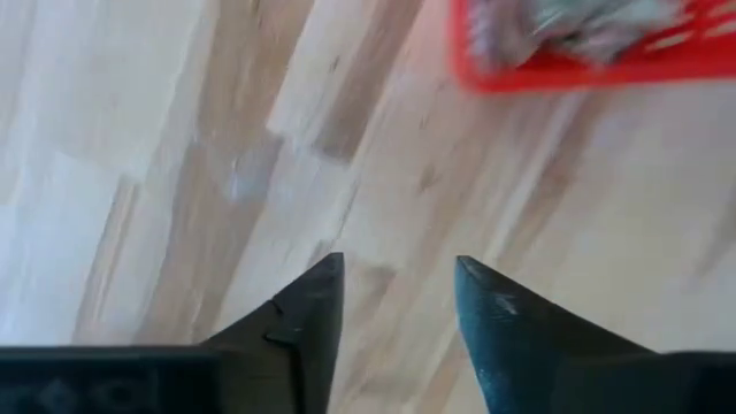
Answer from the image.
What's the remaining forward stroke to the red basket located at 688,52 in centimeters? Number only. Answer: 9
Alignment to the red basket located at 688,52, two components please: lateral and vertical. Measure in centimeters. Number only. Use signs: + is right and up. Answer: [+14, +7]
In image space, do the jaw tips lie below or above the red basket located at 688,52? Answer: below
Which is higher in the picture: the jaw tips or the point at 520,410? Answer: the jaw tips
